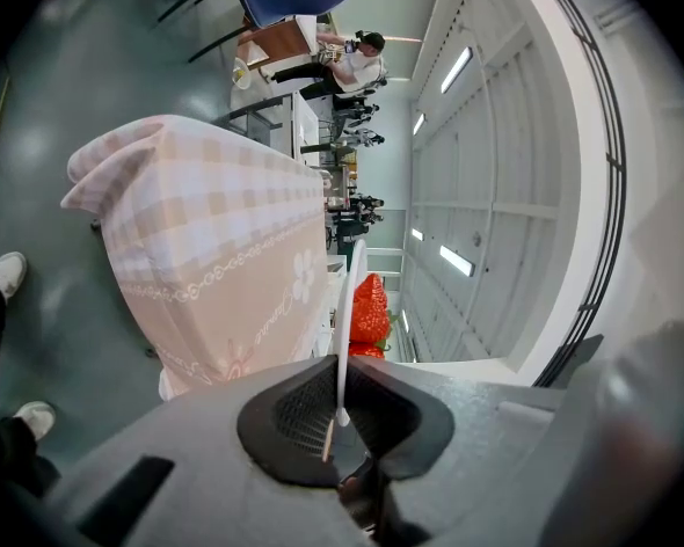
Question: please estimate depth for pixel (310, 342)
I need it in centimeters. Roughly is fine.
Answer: 61 cm.

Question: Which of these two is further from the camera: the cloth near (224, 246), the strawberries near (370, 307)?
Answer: The cloth.

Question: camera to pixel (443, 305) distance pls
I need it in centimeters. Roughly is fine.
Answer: 334 cm.

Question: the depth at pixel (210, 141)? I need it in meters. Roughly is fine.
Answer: 0.16 m.

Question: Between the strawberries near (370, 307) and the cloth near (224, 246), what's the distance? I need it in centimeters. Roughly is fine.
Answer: 22 cm.

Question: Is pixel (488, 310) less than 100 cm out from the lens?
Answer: No.

